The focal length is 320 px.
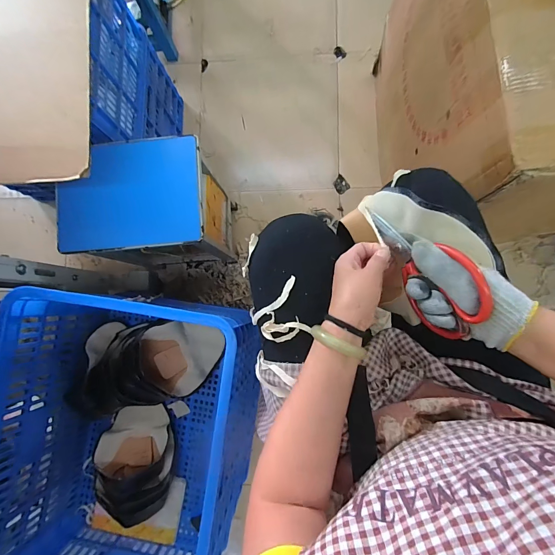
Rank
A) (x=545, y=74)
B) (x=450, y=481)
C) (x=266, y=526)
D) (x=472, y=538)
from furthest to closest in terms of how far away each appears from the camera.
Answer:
(x=545, y=74)
(x=266, y=526)
(x=450, y=481)
(x=472, y=538)

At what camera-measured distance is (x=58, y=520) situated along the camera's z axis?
710 mm

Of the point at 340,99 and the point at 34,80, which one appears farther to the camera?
the point at 340,99

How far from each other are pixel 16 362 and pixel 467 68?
0.93 m

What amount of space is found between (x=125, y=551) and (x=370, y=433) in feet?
2.36

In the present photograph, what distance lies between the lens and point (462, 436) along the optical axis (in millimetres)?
257

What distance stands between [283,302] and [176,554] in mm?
722

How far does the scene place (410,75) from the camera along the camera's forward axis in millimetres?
734

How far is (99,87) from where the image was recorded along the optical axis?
69.2cm

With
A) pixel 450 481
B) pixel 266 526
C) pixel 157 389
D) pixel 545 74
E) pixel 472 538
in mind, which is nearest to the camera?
pixel 472 538

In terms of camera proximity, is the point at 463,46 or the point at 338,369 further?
the point at 463,46

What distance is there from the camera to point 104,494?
69.5 centimetres

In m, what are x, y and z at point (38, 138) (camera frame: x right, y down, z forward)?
(-0.406, -0.236, 0.534)

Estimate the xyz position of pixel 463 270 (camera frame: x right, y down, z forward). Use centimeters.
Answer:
(18.5, -0.7, 31.6)

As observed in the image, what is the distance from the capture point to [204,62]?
45.72 inches

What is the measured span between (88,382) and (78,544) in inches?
14.69

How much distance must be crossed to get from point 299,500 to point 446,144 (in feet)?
2.11

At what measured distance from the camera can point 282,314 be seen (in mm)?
397

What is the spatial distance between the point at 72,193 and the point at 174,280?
433 mm

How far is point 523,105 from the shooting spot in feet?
1.46

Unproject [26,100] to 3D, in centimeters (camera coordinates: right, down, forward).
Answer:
(-43.3, -30.5, 54.4)

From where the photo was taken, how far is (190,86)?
116.0 cm
